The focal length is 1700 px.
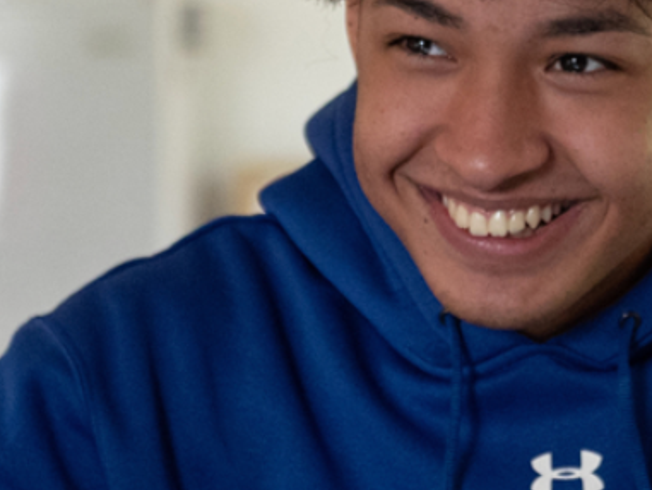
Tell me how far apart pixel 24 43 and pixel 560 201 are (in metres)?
2.21

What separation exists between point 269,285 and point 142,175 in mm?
1951

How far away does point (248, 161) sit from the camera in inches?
143

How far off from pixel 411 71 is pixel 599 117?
114 mm

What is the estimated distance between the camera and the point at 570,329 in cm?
113

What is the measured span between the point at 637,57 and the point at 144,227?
2.17m

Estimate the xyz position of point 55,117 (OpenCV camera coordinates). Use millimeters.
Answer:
(-498, -235, 3107)

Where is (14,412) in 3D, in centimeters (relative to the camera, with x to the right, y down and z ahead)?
(-20, 11, 110)

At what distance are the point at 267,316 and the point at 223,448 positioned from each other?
0.10 meters

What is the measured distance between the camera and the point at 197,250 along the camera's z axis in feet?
3.94

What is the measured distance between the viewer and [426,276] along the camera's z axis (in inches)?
42.8

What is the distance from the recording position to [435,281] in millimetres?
1076

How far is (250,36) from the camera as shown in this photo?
11.9ft

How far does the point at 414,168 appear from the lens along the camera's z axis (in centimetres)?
104

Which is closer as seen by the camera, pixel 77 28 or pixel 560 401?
pixel 560 401

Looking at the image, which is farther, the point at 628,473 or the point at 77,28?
the point at 77,28

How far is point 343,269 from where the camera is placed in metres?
1.14

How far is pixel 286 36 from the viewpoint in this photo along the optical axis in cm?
364

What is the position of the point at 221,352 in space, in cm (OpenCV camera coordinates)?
(-7, 7, 115)

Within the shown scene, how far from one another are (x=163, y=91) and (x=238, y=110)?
50 centimetres
